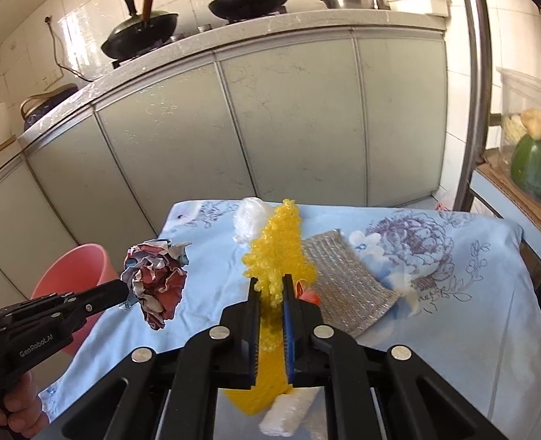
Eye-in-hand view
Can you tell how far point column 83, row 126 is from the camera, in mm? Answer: 584 mm or so.
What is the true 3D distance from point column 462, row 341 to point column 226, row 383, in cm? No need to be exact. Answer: About 22 cm, straight-line.
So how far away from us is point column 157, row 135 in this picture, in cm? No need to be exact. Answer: That's 66 cm.
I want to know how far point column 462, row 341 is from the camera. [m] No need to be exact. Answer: Close to 0.16 m.
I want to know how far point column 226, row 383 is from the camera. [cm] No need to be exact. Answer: Roughly 7 cm from the viewpoint.
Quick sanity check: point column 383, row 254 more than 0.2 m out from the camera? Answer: yes
